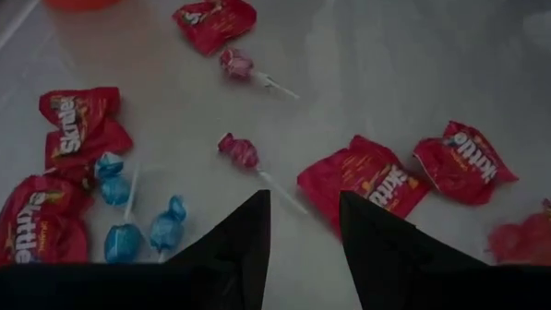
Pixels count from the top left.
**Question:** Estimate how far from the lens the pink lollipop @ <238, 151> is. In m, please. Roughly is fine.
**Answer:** 0.24

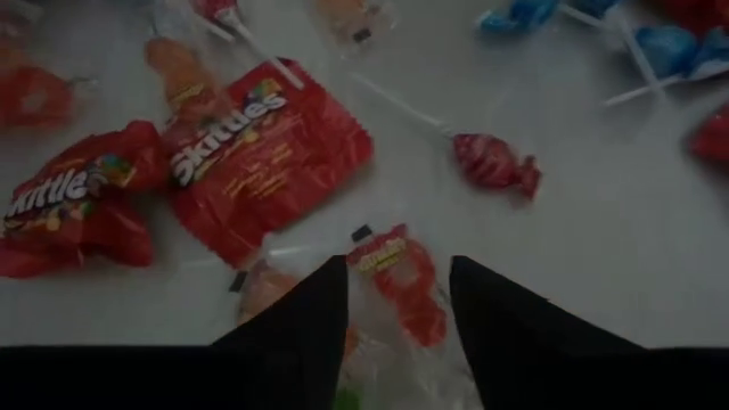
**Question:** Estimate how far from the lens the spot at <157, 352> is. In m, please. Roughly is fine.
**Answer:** 0.03

